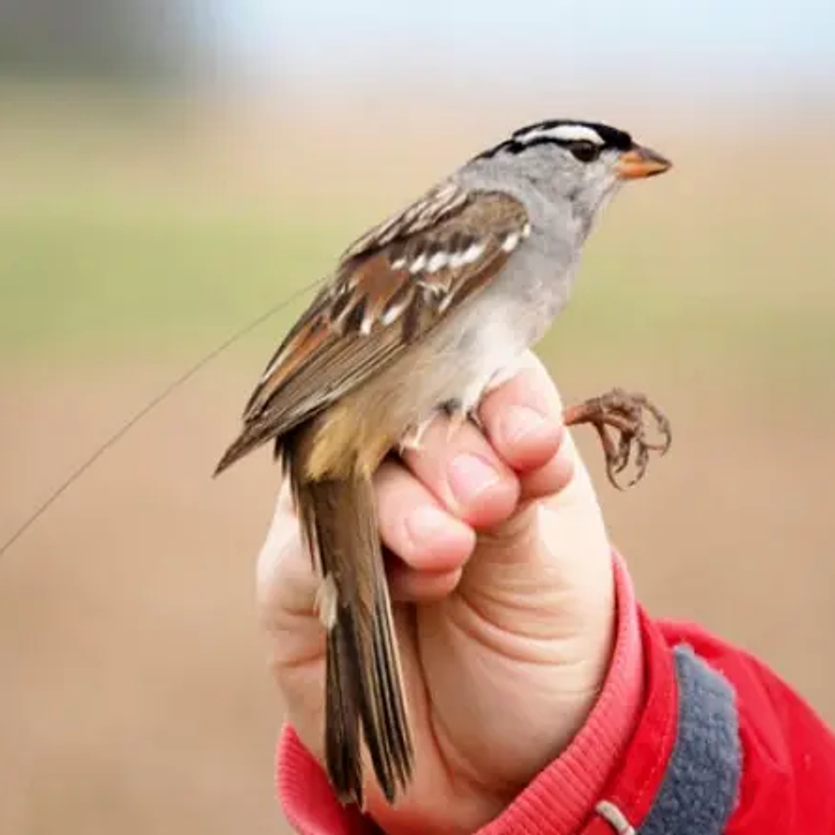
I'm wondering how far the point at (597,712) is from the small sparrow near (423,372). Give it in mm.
That's roughly 93 mm.
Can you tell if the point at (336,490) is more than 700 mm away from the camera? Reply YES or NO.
NO
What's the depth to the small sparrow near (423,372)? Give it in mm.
Close to 372 mm.
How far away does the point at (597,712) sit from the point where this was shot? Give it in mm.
Somewhere near 417 mm.
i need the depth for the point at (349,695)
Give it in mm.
I'd estimate 348 mm.
